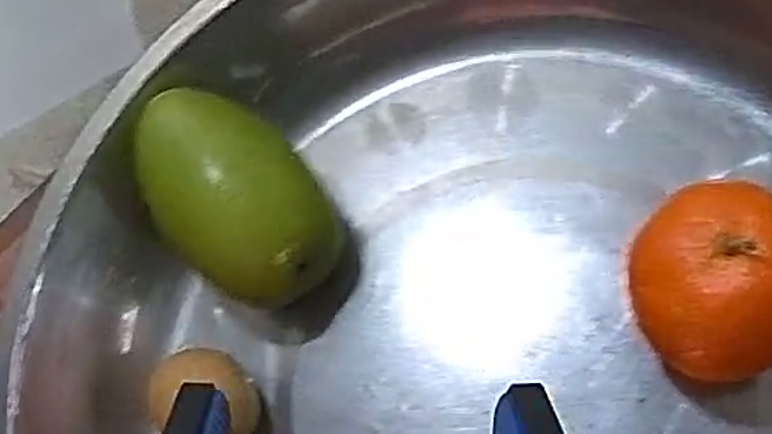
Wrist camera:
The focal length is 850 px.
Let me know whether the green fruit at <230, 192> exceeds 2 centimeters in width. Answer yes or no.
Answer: yes
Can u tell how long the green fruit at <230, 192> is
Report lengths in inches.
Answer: ~2.3 inches
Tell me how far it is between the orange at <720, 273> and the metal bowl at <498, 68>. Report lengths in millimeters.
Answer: ~84 millimeters
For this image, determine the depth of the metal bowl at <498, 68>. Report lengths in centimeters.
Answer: ~20.8 centimeters
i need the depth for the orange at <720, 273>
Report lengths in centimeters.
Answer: ~14.4 centimeters
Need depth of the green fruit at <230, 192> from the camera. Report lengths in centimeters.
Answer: ~18.3 centimeters
